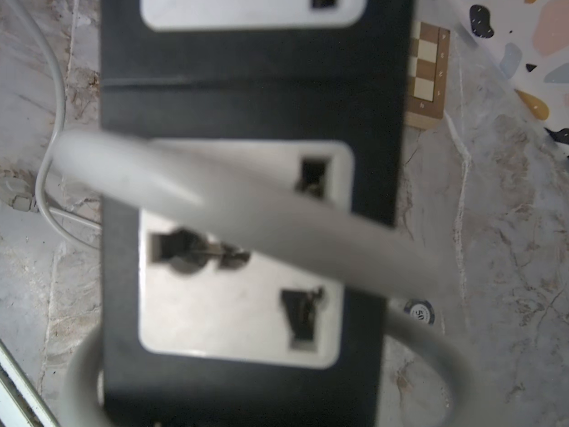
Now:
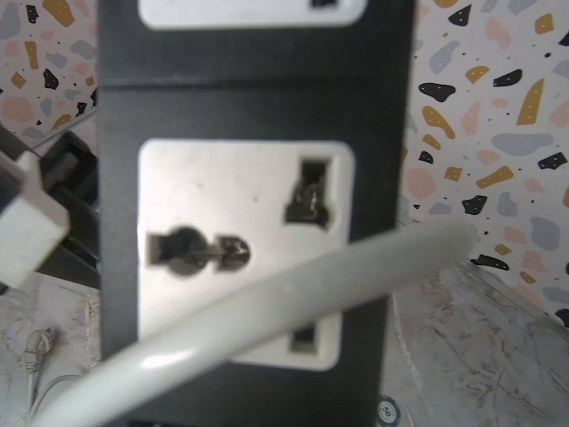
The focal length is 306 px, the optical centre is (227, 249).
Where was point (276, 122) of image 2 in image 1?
moved
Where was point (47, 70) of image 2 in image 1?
out of view
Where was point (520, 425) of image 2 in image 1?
[559, 349]
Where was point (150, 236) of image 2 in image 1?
moved
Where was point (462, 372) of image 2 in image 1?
[516, 286]
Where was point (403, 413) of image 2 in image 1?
[437, 319]
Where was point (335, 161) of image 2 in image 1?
moved
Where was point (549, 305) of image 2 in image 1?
out of view
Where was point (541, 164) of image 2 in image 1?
out of view
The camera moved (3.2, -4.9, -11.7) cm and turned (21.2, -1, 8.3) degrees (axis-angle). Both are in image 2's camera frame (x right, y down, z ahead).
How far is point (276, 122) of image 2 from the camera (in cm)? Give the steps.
Same point in image 1: it moved, so can't triangulate
Depth ≈ 4.8 cm
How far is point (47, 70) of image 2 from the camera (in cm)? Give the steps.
Same point in image 1: out of view, so can't triangulate
Depth ≈ 65.1 cm
